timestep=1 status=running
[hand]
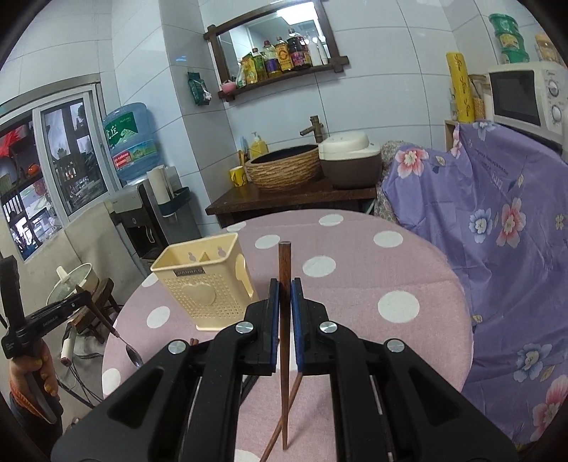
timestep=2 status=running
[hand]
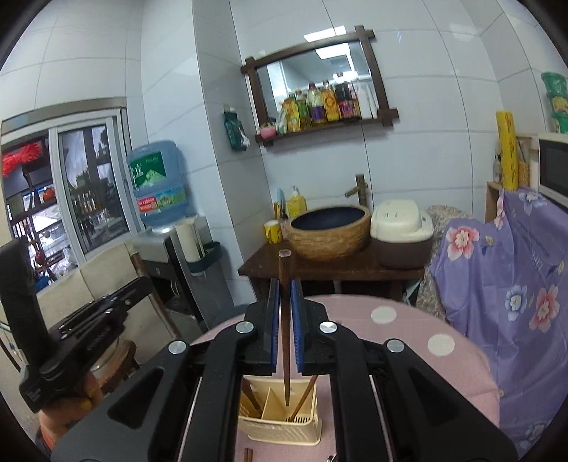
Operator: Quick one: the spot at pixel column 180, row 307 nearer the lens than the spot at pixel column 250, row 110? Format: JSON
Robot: {"result": true}
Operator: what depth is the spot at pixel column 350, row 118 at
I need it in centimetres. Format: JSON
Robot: {"result_cm": 87}
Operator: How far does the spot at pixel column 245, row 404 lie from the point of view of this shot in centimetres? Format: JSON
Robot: {"result_cm": 26}
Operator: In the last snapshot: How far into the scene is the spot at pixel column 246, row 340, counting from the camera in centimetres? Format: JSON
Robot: {"result_cm": 7}
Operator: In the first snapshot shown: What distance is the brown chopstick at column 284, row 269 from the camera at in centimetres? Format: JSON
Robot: {"result_cm": 12}
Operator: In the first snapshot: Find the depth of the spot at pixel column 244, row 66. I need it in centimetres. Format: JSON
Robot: {"result_cm": 95}
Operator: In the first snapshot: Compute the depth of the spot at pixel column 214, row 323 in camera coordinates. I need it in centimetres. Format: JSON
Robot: {"result_cm": 35}
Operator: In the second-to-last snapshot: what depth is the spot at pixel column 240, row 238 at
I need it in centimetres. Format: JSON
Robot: {"result_cm": 65}
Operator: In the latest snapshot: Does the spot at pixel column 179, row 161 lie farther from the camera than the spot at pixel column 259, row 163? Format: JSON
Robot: {"result": false}
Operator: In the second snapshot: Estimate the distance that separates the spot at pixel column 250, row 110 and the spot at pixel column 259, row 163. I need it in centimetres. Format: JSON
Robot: {"result_cm": 33}
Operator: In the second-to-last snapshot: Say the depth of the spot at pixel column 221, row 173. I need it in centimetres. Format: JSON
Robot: {"result_cm": 118}
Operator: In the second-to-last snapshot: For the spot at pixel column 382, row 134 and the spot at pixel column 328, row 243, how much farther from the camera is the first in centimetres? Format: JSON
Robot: {"result_cm": 51}
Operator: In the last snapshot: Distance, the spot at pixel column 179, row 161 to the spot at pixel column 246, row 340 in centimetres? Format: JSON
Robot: {"result_cm": 111}
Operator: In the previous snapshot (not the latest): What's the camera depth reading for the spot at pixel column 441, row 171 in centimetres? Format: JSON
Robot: {"result_cm": 61}
